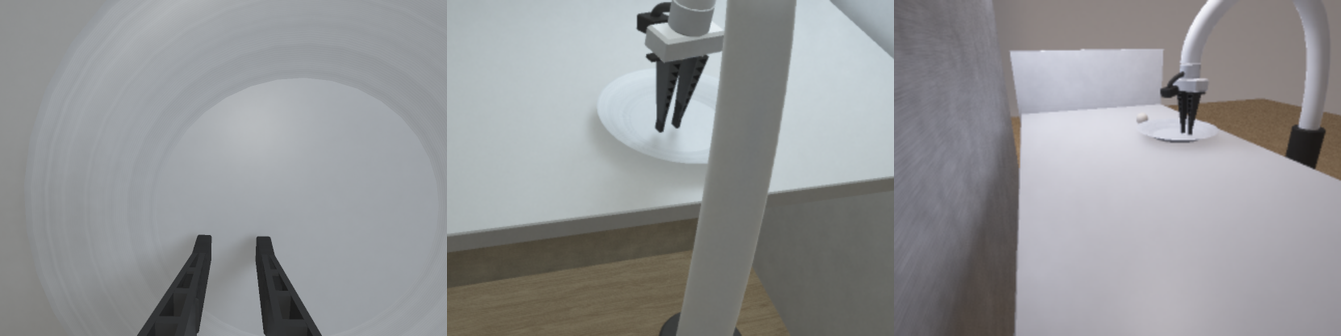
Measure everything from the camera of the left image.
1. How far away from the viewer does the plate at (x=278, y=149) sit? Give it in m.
Approximately 0.123 m
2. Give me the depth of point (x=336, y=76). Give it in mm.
Approximately 113 mm
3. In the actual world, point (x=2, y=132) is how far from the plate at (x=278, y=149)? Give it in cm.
Approximately 14.3 cm
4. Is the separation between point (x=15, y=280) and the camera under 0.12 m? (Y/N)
N
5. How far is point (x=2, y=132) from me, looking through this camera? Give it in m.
Approximately 0.139 m
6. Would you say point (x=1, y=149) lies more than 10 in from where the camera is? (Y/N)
N
